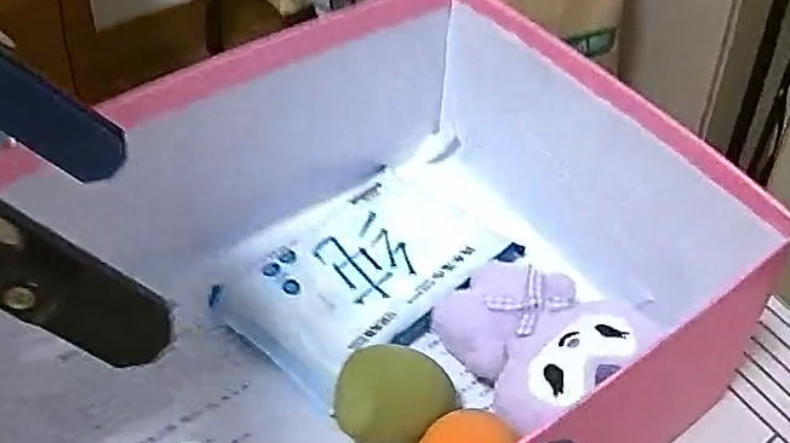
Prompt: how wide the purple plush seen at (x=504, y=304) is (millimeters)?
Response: To grasp the purple plush seen at (x=504, y=304), the gripper must open about 50 mm.

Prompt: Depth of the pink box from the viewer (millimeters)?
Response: The camera sees the pink box at a depth of 399 mm.

